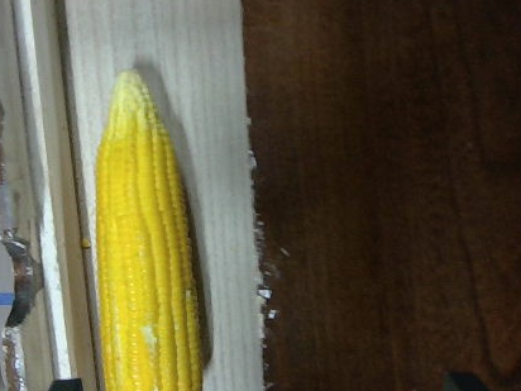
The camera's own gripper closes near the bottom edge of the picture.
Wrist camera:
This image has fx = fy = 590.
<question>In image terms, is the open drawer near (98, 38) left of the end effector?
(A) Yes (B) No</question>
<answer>(A)</answer>
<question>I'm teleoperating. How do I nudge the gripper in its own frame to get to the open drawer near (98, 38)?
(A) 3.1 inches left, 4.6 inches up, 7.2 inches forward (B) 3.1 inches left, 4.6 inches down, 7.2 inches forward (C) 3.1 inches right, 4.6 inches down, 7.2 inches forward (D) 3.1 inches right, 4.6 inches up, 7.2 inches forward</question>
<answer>(A)</answer>
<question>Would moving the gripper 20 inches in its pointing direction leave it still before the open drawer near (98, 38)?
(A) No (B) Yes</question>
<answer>(A)</answer>
